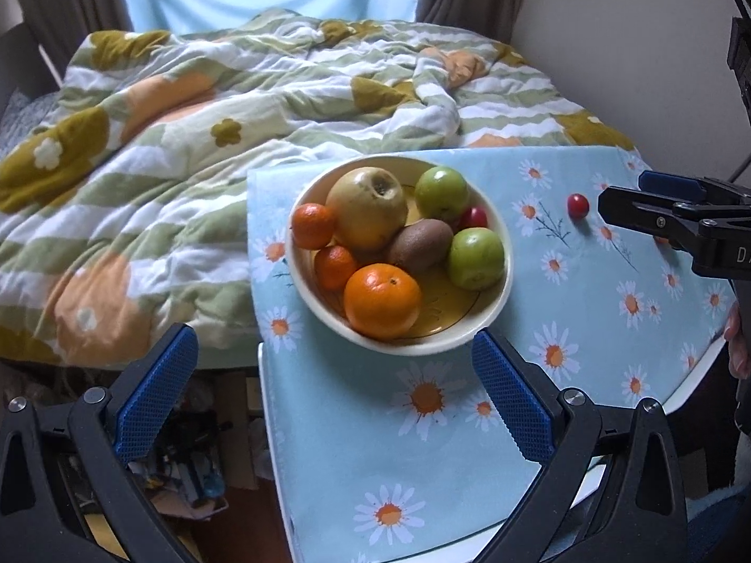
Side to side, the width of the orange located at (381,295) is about 5.7 cm.
